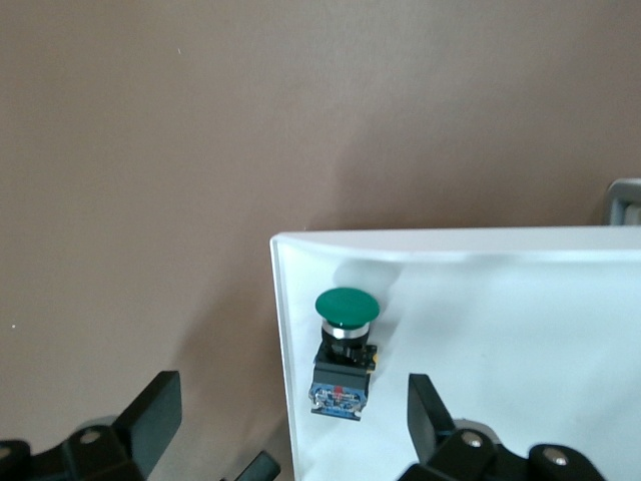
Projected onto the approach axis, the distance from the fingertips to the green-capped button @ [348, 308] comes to 8 centimetres.
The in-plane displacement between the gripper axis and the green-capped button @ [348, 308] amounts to 3 centimetres to the right and 1 centimetre up.
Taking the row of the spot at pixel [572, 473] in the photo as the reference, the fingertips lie above it.
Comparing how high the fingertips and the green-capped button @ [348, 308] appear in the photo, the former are lower.
